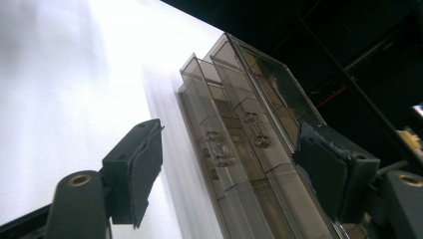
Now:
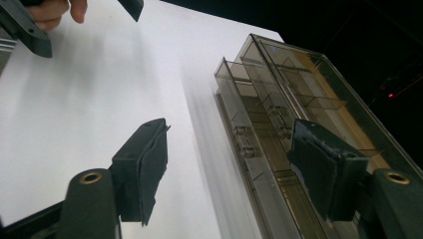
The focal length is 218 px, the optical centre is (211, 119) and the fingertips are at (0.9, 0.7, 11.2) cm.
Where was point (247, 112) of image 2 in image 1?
[221, 116]
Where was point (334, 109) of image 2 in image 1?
[293, 119]
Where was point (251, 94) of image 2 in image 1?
[218, 97]
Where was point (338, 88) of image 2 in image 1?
[296, 98]
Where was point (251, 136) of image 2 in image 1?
[224, 143]
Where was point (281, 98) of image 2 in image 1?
[258, 105]
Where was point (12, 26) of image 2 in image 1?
out of view
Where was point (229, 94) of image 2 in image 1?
[196, 94]
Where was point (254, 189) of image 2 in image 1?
[222, 199]
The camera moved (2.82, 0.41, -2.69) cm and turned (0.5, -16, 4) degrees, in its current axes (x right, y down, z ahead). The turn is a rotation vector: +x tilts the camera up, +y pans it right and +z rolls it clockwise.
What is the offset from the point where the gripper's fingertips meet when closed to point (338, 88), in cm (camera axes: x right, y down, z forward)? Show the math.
In image 1: (296, 98)
Lens distortion: small
With the camera's turn undone = (296, 98) rotated by (-0.5, 16, -4) degrees = (375, 87)
Shift in x = 375 − 338 = 37 px
Pixels from centre = 375 − 211 = 164 px
Depth = (focal length × move right − pixels from centre × move ahead) ÷ shift = (218 × 2.82 − 164 × (-2.69)) ÷ 37 = (614.76 − (-441.16)) ÷ 37 = 1055.92 ÷ 37 = 28.5 cm
Right of the camera ≈ 16.8 cm
Down from the camera ≈ -4.2 cm
From the fingertips = (right, down, depth) − fingertips = (16.8, -4.2, 28.5) − (0.9, 0.7, 11.2) = (15.9, -4.9, 17.3) cm
Would closing now pinch that exact spot? no
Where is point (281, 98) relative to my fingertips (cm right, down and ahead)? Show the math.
In image 1: (258, 105)
Lens distortion: small
With the camera's turn undone = (258, 105) rotated by (-0.5, 16, -4) degrees = (326, 100)
Shift in x = 326 − 281 = 45 px
Pixels from centre = 326 − 211 = 115 px
Depth = (focal length × move right − pixels from centre × move ahead) ÷ shift = (218 × 2.82 − 115 × (-2.69)) ÷ 45 = (614.76 − (-309.35)) ÷ 45 = 924.11 ÷ 45 = 20.5 cm
Right of the camera = (x − centre x) × depth ÷ focal length = (281 − 211) × 20.5 ÷ 218 = 6.6 cm
Down from the camera = (y − centre y) × depth ÷ focal length = (98 − 119) × 20.5 ÷ 218 = -2.0 cm
From the fingertips = (right, down, depth) − fingertips = (6.6, -2.0, 20.5) − (0.9, 0.7, 11.2) = (5.7, -2.7, 9.3) cm
Would closing now pinch that exact spot? no
